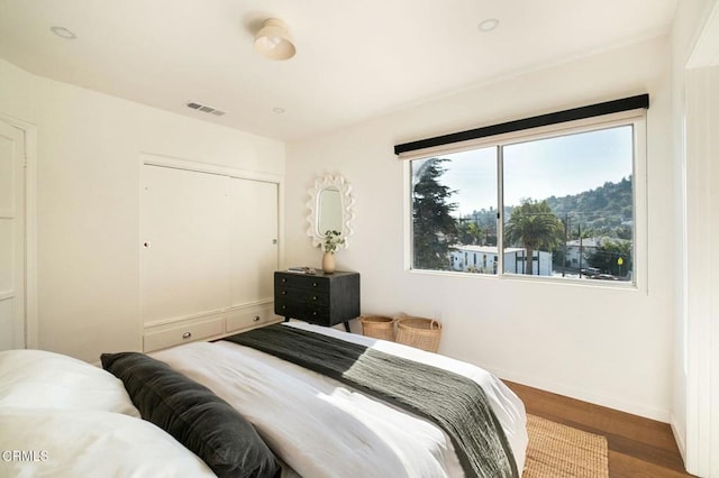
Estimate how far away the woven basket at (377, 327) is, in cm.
311.7
